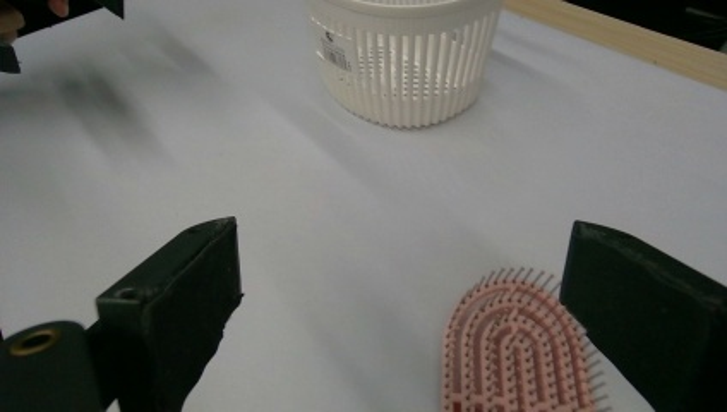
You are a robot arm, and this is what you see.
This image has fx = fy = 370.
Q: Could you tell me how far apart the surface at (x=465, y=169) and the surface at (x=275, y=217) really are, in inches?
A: 5.5 inches
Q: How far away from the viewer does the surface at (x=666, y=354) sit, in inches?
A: 2.6 inches
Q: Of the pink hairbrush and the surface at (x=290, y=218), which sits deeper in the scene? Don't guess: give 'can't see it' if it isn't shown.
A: The surface at (x=290, y=218)
